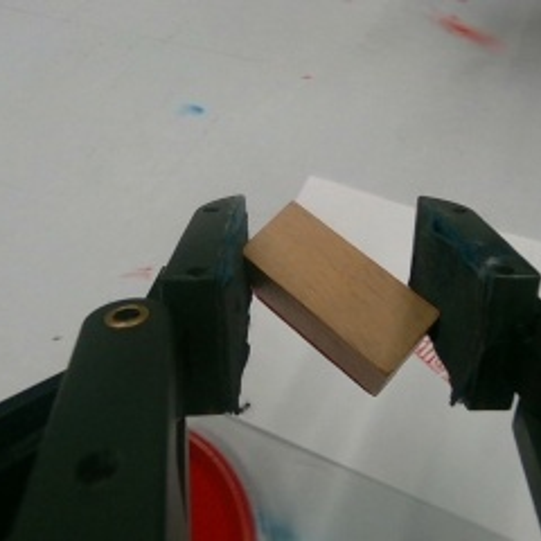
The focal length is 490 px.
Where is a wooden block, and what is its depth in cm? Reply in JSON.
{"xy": [350, 309], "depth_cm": 8.6}
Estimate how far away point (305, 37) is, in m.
0.267
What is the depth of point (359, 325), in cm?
8.5
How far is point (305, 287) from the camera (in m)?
0.087
